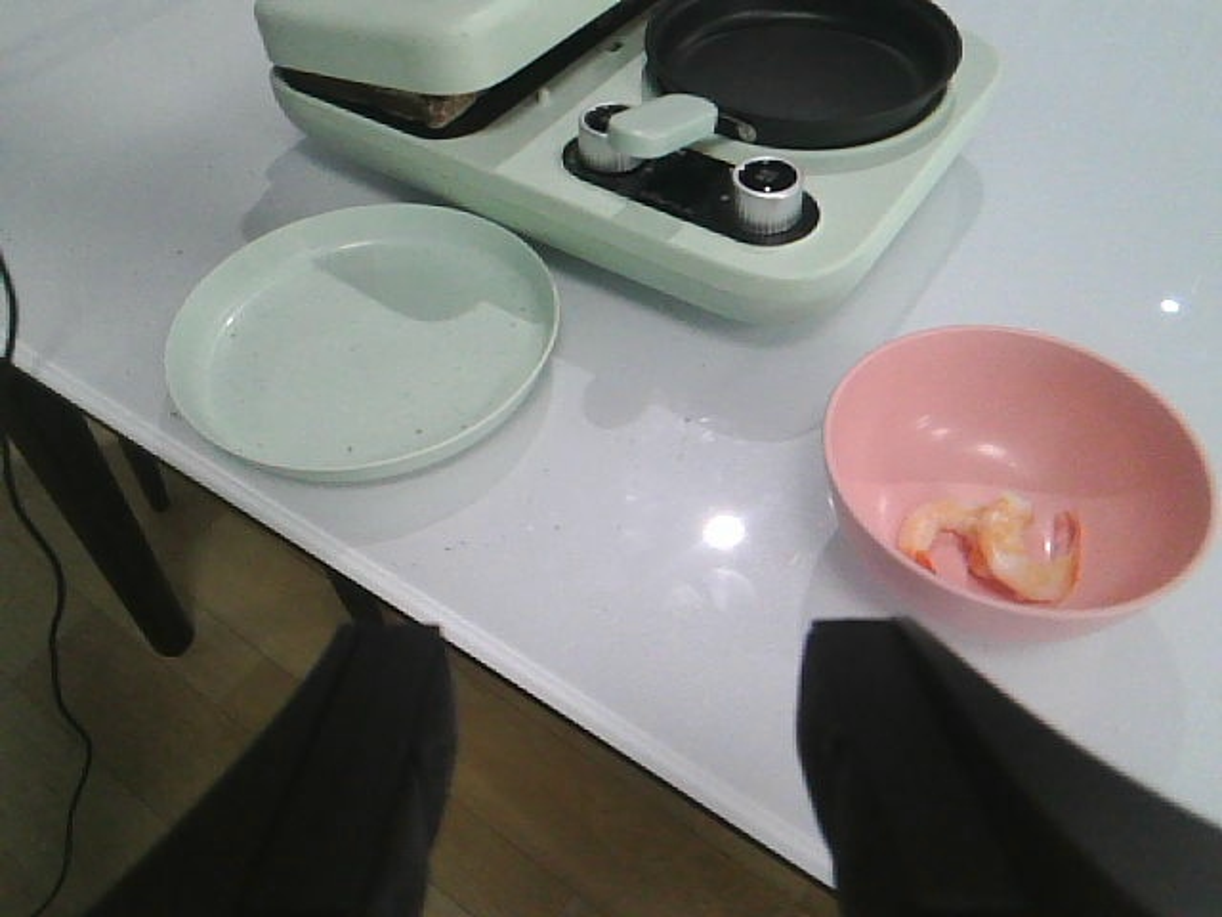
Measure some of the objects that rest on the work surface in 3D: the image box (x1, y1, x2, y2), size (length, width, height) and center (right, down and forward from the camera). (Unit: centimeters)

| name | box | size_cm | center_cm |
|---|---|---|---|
| light green plate | [166, 204, 558, 481] | [17.4, 17.3, 2.1] | [-12.1, -6.0, 46.2] |

